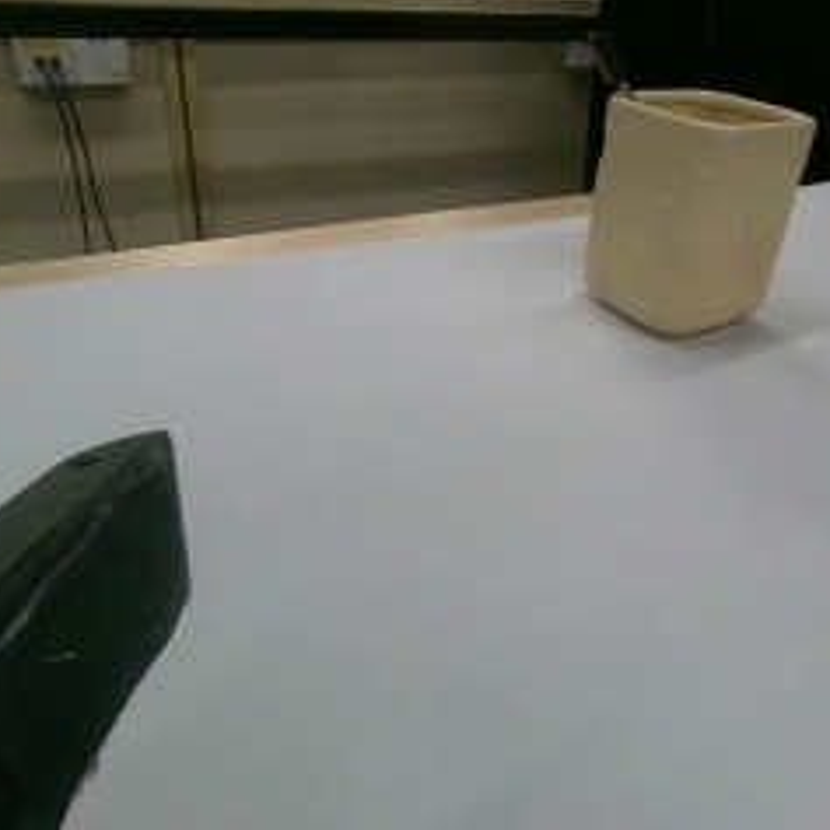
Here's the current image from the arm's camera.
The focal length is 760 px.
The cup width?
Options: 154 mm | 249 mm | 96 mm
=> 96 mm
How far back from the lens is the cup?
Options: 209 mm | 342 mm | 558 mm
=> 342 mm
